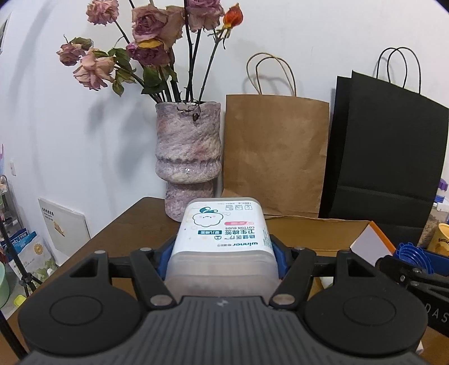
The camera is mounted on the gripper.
Does the purple vase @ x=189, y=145 have a width larger than 0.27 m? (Y/N) Answer: N.
left or right: which way does the purple vase go to reach the brown paper bag @ x=275, y=136? Answer: Right.
